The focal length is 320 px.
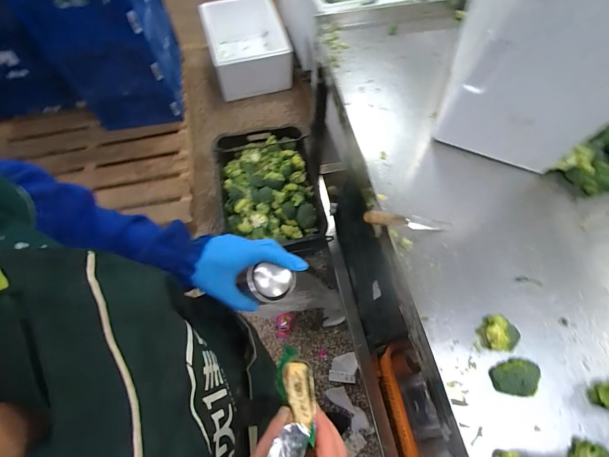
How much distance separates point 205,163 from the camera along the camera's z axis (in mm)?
1757

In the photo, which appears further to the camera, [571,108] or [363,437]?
[363,437]

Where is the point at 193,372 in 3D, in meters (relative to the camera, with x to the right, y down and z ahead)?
(-0.101, 0.131, 0.290)

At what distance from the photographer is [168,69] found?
5.111 feet

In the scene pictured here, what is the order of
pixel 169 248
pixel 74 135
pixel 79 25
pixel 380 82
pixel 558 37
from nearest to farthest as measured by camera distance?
1. pixel 169 248
2. pixel 558 37
3. pixel 380 82
4. pixel 79 25
5. pixel 74 135

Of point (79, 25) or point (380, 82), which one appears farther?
point (79, 25)

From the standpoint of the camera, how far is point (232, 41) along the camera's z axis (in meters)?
2.292

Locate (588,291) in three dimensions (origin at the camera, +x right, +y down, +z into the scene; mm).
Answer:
(553, 122, 622)

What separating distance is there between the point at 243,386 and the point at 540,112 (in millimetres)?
682

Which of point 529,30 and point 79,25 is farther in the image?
point 79,25

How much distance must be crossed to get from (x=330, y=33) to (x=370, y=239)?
0.655m

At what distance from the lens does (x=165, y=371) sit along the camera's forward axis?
25.8 centimetres

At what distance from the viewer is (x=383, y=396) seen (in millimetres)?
1246

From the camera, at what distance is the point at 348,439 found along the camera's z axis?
1.243 metres

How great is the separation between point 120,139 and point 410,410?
74.47 inches

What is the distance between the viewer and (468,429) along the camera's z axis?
52.1 centimetres

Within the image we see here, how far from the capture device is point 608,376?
0.554m

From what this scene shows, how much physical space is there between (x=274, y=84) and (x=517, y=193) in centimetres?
166.3

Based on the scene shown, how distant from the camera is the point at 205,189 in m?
1.714

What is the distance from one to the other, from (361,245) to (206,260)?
83.6 centimetres

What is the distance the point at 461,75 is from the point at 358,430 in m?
1.259

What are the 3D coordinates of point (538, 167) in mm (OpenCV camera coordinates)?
(523, -135, 712)

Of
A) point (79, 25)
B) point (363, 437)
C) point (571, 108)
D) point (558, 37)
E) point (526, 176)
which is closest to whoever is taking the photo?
point (558, 37)
